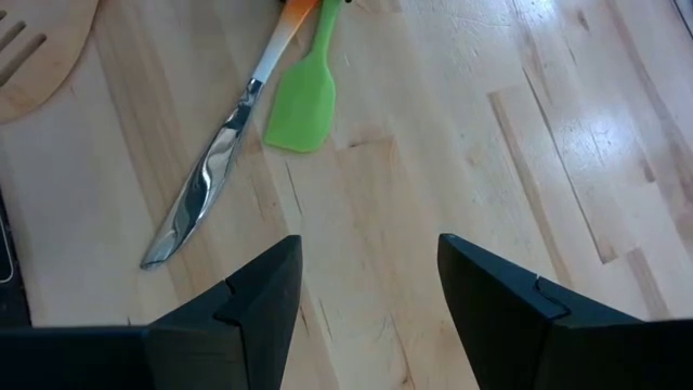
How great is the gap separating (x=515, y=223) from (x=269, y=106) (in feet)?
0.64

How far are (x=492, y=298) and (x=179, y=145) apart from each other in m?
0.20

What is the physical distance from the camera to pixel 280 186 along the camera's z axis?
0.22m

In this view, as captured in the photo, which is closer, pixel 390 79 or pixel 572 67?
pixel 390 79

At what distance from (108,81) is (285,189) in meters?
0.12

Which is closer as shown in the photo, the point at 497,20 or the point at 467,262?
the point at 467,262

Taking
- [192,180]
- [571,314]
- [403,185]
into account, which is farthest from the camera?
[403,185]

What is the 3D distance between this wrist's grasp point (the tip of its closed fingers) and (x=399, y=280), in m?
0.13

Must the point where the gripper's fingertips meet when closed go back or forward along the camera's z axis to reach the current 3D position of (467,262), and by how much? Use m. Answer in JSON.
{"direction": "back", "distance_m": 0.021}

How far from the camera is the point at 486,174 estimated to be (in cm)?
26.0

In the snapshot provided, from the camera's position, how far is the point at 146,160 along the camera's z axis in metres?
0.21

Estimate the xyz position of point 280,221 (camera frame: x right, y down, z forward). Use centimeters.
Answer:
(-4.0, 1.7, 21.9)

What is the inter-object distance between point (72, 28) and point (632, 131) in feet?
1.40

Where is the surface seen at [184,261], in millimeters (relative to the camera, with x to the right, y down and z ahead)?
(-93, 39, 202)

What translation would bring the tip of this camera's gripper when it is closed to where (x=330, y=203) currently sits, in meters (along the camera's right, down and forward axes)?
(-0.020, -0.013, 0.119)

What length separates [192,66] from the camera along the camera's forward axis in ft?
0.73

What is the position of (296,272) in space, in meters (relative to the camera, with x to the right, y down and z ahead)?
(-0.013, 0.021, 0.095)

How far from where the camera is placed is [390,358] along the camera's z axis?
22.0 cm

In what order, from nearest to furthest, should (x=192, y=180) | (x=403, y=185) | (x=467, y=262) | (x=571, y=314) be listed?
(x=571, y=314) → (x=467, y=262) → (x=192, y=180) → (x=403, y=185)

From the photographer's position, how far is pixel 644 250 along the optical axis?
0.28 m

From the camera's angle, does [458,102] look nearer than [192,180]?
No

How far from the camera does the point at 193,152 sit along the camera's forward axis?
8.44 inches

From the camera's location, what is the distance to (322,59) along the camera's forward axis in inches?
9.41

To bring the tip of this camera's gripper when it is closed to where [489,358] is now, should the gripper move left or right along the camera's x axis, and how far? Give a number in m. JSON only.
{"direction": "right", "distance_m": 0.022}

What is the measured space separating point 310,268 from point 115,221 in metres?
0.11

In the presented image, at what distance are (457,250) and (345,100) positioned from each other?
173mm

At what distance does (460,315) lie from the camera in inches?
3.65
